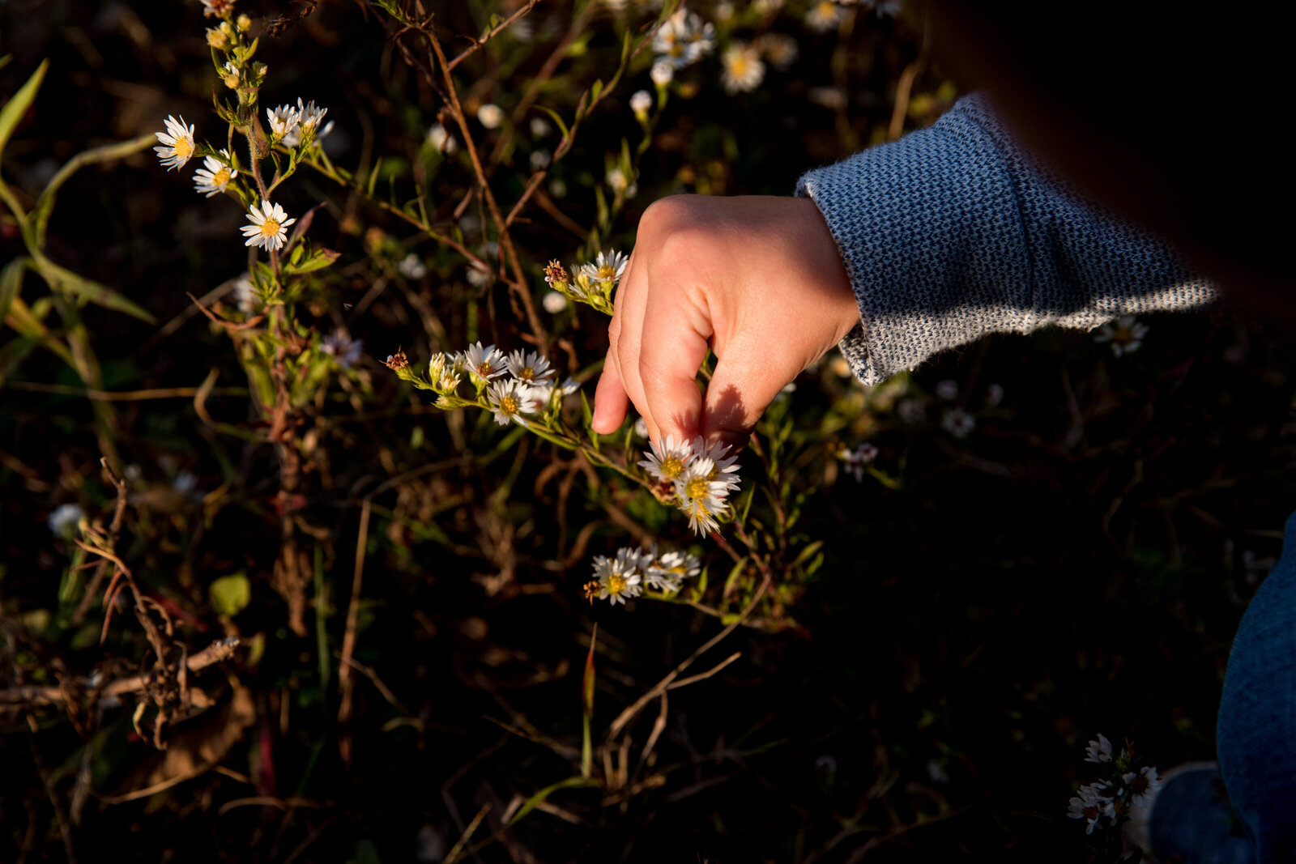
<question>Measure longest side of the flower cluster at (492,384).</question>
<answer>approx. 4.7 cm</answer>
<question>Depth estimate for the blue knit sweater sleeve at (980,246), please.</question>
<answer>approx. 24.8 cm</answer>
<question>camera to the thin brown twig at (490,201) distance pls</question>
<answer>approx. 25.3 cm</answer>
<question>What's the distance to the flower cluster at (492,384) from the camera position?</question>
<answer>approx. 22.3 cm</answer>
